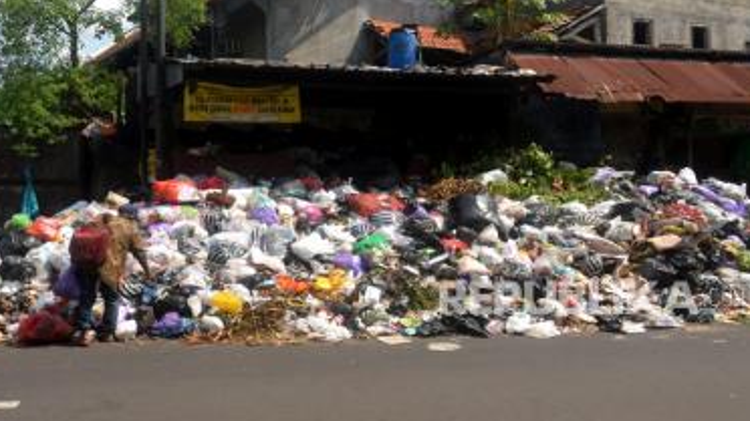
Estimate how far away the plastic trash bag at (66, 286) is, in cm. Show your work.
Opposite edges: (70, 267), (70, 300)
Real span ≈ 32.1 cm
Apparent span = 300 - 267 = 33 px
Focal length ≈ 970 px
Distance = focal length × real span / apparent span = 970 × 32.1 / 33 = 943.5 cm
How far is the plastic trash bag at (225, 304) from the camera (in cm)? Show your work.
Opposite edges: (209, 302), (245, 302)
Real span ≈ 36.4 cm
Apparent span = 245 - 209 = 36 px
Distance = focal length × real span / apparent span = 970 × 36.4 / 36 = 980.8 cm
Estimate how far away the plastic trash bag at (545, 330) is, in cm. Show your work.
Opposite edges: (524, 333), (561, 332)
Real span ≈ 36.6 cm
Apparent span = √((561 - 524)² + (333 - 332)²) = 37 px
Distance = focal length × real span / apparent span = 970 × 36.6 / 37 = 959.5 cm
